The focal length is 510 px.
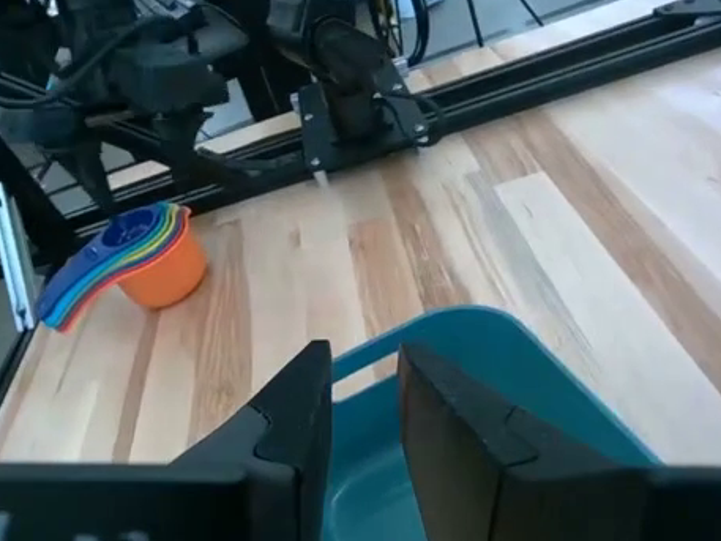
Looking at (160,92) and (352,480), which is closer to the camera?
(352,480)

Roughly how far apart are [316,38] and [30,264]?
0.36 metres

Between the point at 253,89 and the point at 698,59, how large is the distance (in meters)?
0.62

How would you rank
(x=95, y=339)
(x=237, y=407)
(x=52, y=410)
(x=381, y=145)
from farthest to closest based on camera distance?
(x=381, y=145) > (x=95, y=339) > (x=52, y=410) > (x=237, y=407)

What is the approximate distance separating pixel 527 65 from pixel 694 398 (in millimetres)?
400

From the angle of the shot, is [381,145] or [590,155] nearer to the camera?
[590,155]

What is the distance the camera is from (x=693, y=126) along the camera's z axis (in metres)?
0.45

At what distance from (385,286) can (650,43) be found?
379mm

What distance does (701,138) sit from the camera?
436mm

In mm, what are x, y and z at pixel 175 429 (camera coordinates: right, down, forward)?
(-130, 112, 349)

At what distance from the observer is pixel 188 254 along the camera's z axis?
1.456 ft

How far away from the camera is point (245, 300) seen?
434mm

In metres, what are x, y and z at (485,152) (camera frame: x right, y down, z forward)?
(0.118, -0.113, 0.502)

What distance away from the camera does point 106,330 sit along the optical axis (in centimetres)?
45.2

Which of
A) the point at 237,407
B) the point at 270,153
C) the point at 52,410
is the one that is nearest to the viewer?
the point at 237,407

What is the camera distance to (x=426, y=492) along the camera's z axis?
0.09 meters

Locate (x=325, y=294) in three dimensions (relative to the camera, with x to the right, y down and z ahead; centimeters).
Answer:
(-2.9, 1.9, 41.4)

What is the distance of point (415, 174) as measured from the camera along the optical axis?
505 mm

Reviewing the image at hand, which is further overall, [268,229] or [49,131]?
[268,229]

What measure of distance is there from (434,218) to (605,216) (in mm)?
129

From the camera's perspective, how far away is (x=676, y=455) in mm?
266

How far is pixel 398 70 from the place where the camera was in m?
0.65
